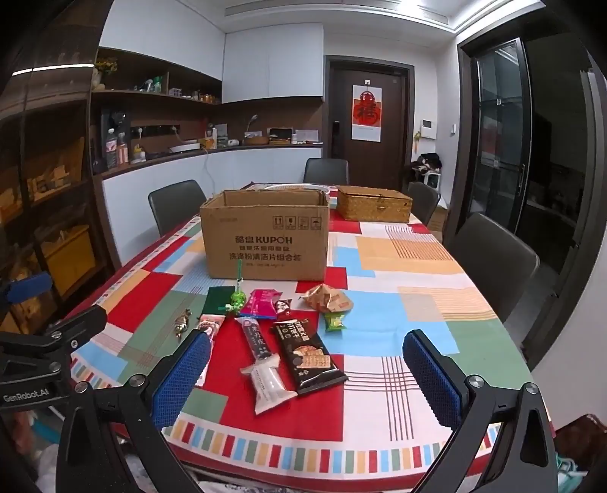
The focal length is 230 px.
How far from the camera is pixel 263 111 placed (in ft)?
6.938

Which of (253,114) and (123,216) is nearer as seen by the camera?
(123,216)

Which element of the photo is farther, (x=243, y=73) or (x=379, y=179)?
(x=379, y=179)

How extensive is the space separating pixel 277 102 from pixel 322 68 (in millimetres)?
632

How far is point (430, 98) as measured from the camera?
183.6cm

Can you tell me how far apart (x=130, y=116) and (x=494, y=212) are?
9.115 feet

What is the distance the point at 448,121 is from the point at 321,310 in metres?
2.376

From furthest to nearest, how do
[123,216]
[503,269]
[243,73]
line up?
[243,73]
[123,216]
[503,269]

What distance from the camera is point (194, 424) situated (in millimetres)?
192

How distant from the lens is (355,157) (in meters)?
2.463

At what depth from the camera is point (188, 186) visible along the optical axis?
3.563 feet

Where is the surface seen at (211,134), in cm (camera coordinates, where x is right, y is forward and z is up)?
(-86.5, 176.2, 114.9)

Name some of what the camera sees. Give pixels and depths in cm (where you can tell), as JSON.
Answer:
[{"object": "woven basket", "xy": [374, 205], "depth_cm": 75.8}, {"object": "long clear-ended packet", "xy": [262, 364]}, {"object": "dark biscuit packet", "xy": [307, 357], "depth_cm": 27.5}, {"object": "crumpled tan wrapper", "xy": [328, 298], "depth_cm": 34.4}, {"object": "small green sachet", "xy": [335, 322], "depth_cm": 33.2}]

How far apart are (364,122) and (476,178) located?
1.387 meters

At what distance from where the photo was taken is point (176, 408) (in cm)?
6.6

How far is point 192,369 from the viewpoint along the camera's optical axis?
85 mm

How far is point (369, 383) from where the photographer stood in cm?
25.3

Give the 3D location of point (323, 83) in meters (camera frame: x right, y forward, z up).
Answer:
(0.149, 1.705, 1.643)
